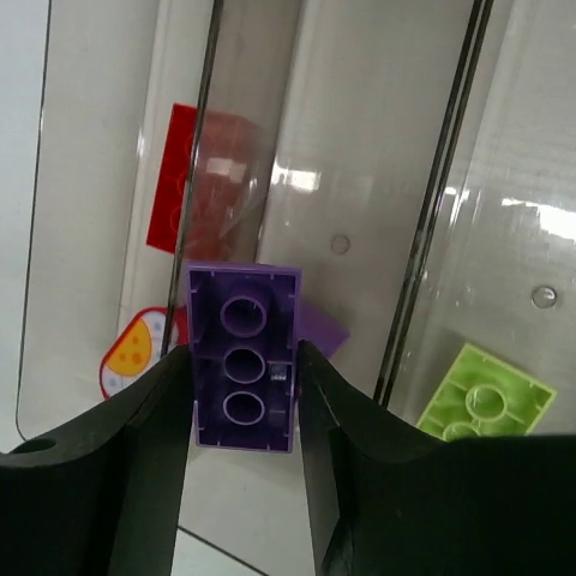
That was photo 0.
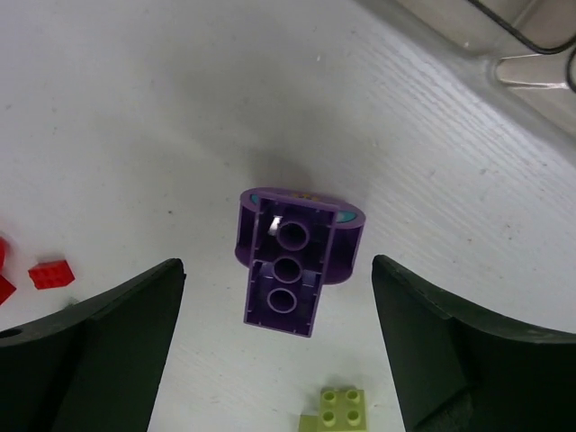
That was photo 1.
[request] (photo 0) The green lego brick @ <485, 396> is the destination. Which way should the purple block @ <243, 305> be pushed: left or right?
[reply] right
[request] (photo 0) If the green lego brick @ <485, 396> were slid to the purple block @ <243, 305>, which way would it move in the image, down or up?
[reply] up
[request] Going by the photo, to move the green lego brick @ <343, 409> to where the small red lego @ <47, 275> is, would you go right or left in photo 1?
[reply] left
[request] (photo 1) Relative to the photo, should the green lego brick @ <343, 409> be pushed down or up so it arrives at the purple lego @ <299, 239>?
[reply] up
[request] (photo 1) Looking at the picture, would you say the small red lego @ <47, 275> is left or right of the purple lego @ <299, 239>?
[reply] left
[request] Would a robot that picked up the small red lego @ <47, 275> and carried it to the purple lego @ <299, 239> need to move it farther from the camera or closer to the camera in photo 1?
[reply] closer
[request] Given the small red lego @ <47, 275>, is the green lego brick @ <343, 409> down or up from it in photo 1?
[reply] down
